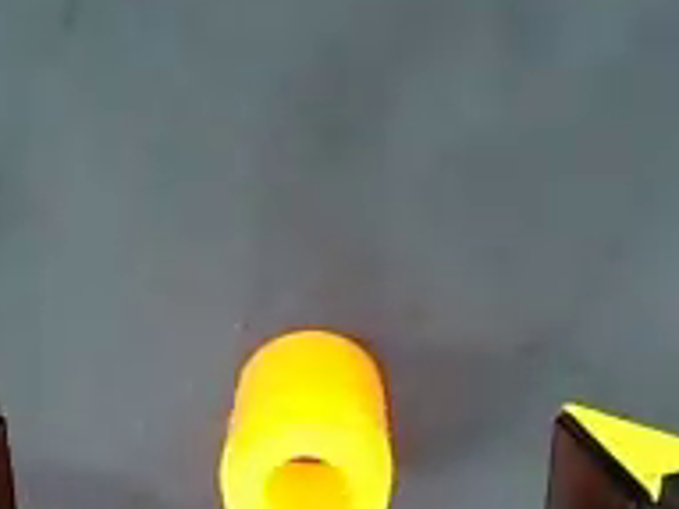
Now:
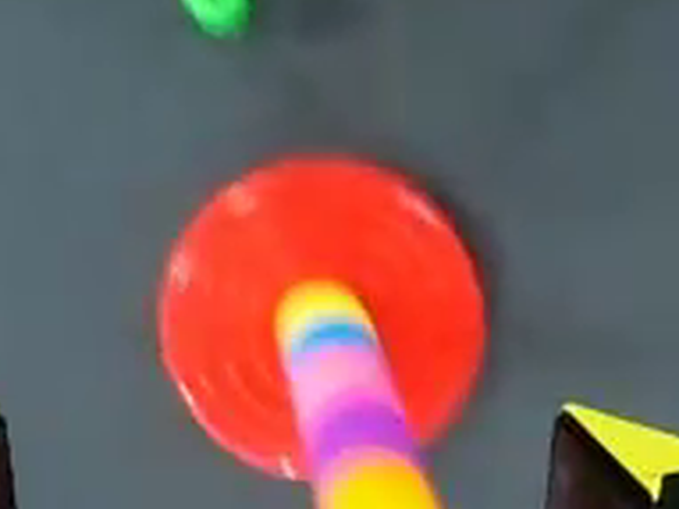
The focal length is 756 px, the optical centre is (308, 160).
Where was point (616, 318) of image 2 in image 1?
out of view
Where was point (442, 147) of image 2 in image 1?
[167, 486]
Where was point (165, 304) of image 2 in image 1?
out of view
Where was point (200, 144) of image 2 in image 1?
out of view
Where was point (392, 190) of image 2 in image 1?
out of view
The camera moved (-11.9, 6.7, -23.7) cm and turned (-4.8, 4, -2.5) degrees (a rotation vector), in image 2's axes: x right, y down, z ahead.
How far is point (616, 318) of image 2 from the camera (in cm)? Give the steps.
In image 1: out of view, so can't triangulate
Depth ≈ 40.9 cm
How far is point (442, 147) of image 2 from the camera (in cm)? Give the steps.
In image 1: (167, 486)
Lens distortion: too large to triangulate
Depth ≈ 40.2 cm
